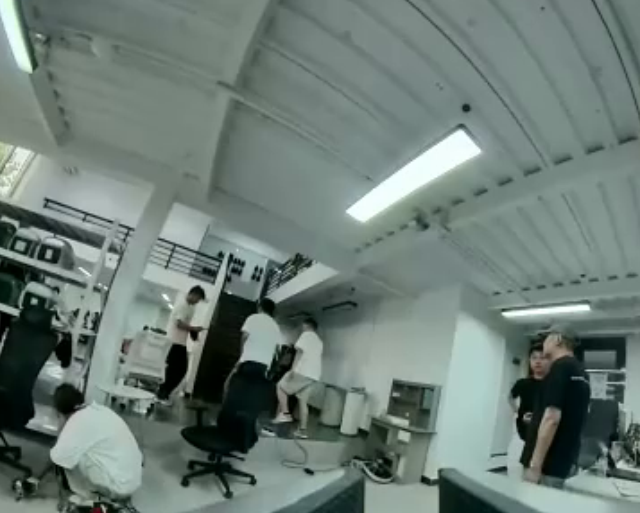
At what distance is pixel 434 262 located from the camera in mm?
3337

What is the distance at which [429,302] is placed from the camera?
12.564 feet

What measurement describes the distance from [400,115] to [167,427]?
3565 millimetres

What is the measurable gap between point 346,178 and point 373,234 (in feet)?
3.003

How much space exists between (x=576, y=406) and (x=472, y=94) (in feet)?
6.274

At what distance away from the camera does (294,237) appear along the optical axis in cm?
362.1

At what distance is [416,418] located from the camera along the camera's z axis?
9.512 ft

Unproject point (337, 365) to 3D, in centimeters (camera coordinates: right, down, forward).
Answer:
(30.3, 220.2, 529.3)

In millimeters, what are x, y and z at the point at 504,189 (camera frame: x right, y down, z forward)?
(1401, -621, 1882)

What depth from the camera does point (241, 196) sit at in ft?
11.194

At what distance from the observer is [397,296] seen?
15.015ft

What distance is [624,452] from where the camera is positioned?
3.157ft

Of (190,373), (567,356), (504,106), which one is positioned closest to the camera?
(567,356)

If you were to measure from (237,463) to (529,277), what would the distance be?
4.182 meters

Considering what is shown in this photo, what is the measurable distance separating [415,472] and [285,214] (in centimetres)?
359.0

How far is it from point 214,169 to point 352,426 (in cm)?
387.8

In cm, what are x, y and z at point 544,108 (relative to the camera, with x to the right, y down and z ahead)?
(124.6, -101.4, 128.9)

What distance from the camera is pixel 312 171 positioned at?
2658mm

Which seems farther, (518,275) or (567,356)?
(518,275)

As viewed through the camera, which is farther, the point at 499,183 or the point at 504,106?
the point at 499,183

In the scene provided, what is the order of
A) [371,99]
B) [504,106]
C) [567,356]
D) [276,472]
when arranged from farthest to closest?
1. [276,472]
2. [371,99]
3. [504,106]
4. [567,356]

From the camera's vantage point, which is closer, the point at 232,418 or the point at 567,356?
the point at 567,356

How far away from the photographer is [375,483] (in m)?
2.333
